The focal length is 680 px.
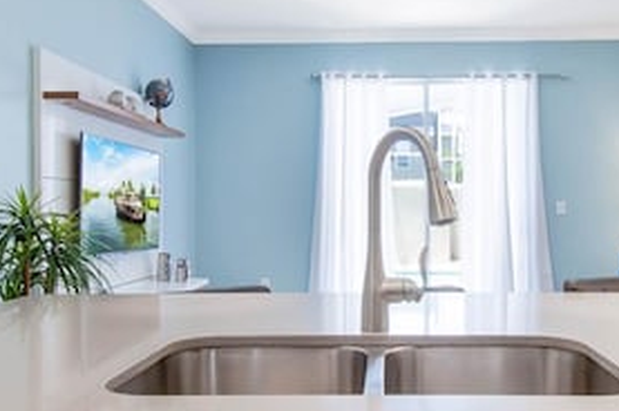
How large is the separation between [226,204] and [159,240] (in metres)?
1.14

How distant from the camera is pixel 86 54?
11.8ft

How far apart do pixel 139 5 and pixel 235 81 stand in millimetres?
1369

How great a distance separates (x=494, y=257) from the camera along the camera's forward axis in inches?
207

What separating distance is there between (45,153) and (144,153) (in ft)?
4.01

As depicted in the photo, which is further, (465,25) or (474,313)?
(465,25)

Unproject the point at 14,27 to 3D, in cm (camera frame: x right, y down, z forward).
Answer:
(-118, -72, 291)

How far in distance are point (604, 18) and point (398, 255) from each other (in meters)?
2.49

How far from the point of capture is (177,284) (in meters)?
4.44

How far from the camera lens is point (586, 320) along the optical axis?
128 cm

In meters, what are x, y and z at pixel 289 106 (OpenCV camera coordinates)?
(-0.14, -0.82, 5.65)

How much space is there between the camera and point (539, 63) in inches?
211

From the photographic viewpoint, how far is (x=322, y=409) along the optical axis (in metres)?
0.76

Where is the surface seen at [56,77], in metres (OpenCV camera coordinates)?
(-1.12, -0.58, 3.19)

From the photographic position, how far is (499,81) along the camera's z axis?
533 cm

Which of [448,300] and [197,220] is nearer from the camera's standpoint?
[448,300]

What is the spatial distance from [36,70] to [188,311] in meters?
1.96

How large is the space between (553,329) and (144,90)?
3.71m

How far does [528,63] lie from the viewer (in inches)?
211

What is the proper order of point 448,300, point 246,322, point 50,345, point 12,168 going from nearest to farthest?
point 50,345 → point 246,322 → point 448,300 → point 12,168

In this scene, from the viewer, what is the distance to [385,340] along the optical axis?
1.20m

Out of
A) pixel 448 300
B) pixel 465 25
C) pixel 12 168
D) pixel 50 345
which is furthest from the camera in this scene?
pixel 465 25
